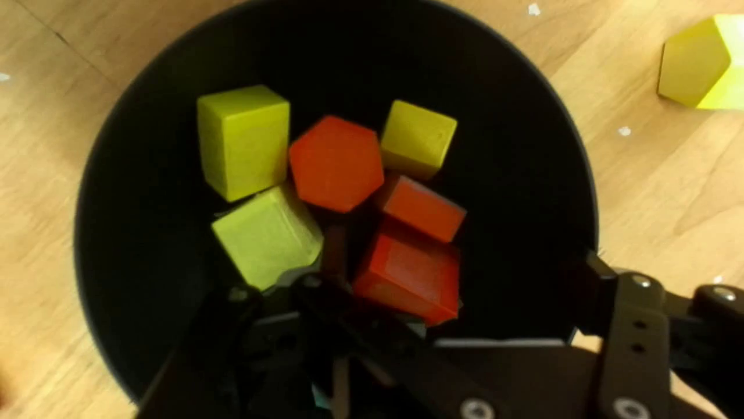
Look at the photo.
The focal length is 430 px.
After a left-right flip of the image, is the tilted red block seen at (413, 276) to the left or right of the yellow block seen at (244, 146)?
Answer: Left.
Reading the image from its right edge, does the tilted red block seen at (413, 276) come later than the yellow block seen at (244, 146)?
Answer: No.
